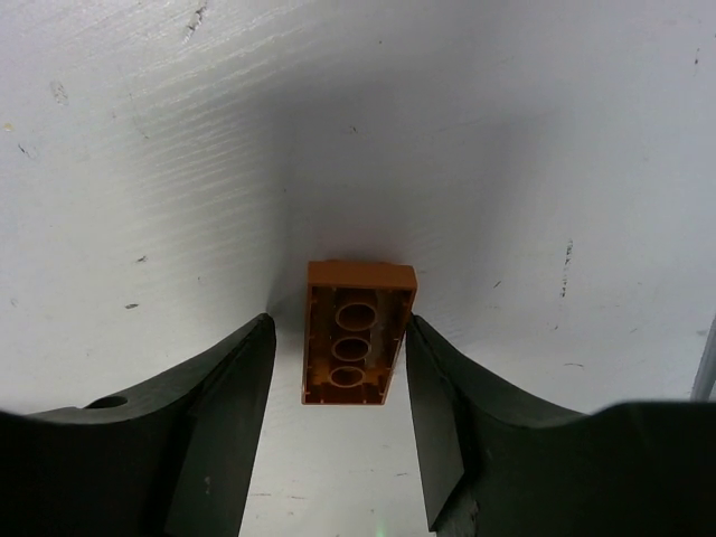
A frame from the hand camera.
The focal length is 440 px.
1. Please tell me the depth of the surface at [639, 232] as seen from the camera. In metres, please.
Roughly 0.135 m.
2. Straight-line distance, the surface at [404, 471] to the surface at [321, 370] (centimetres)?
Roughly 12.2 cm.
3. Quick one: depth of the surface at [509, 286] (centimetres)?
Its depth is about 14.8 cm.
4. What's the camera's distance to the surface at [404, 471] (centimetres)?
It's roughly 24.5 cm from the lens.
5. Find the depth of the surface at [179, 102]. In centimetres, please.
It's roughly 9.9 cm from the lens.
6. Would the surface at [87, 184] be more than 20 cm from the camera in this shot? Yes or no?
No.
